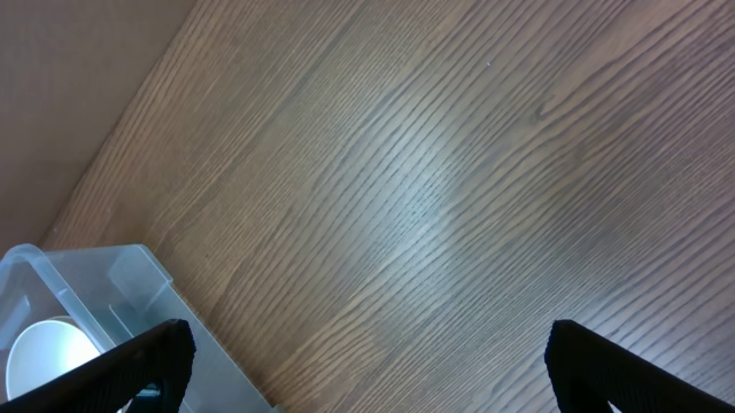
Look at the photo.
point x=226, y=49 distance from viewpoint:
43.0cm
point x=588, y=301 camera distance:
34.5cm
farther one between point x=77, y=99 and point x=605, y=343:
point x=77, y=99
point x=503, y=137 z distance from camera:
35.5cm
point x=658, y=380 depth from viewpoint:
6.2cm
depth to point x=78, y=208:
51.3cm
